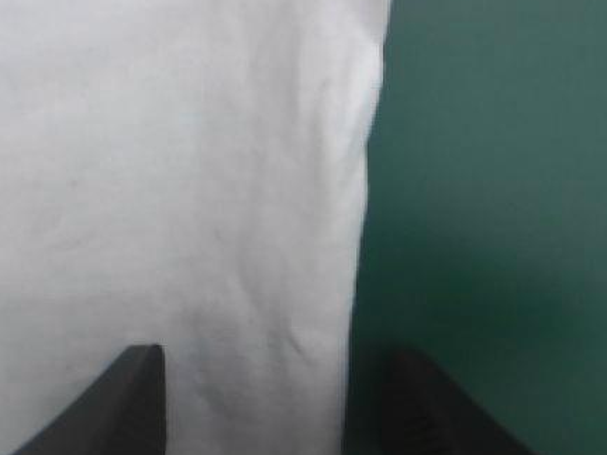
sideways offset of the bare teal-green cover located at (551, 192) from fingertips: right 4.4 cm
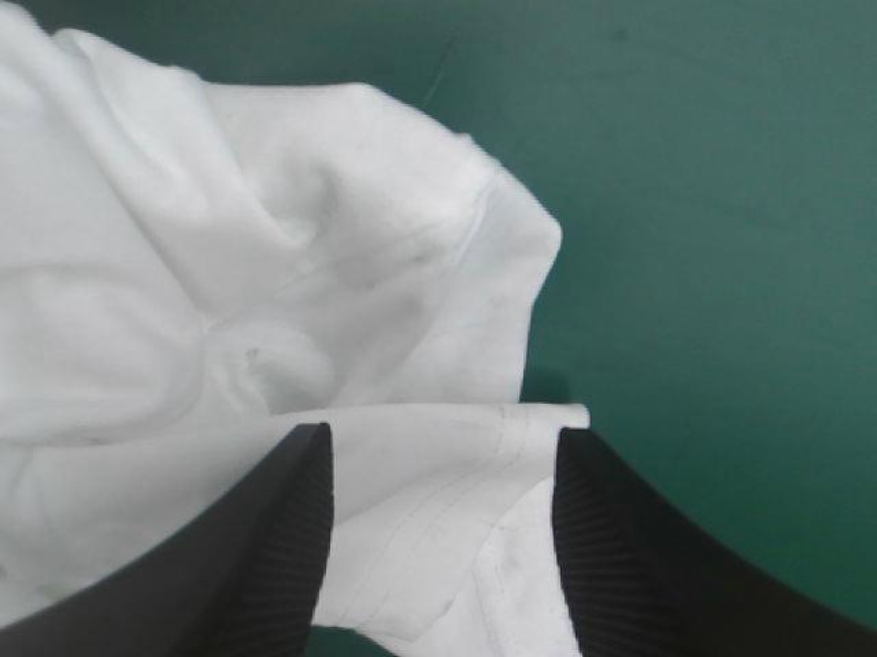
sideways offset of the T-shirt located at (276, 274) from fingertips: left 3.6 cm
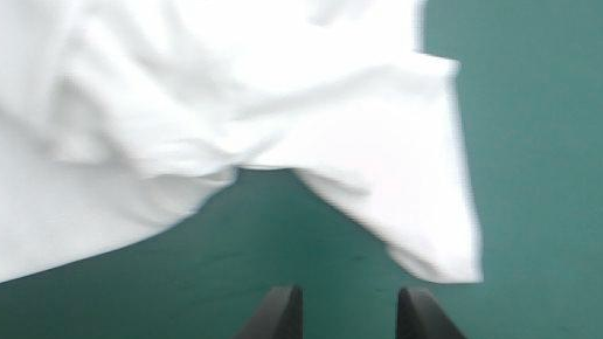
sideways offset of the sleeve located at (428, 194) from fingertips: right 3.7 cm
